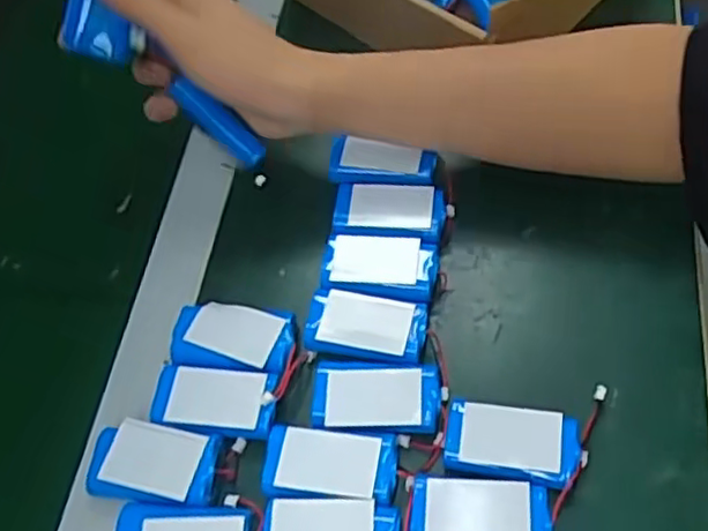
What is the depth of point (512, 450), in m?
0.37
